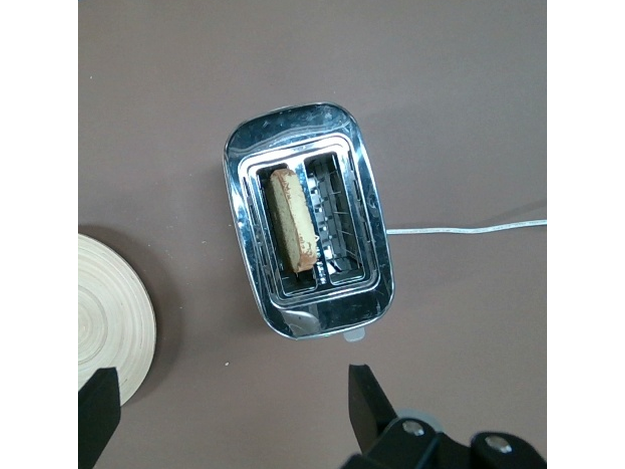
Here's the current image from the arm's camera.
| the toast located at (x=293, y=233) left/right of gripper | right |
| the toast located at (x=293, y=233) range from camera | 15.3 in |
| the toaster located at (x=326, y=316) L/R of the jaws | right |
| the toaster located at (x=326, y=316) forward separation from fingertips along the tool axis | 9.7 in |
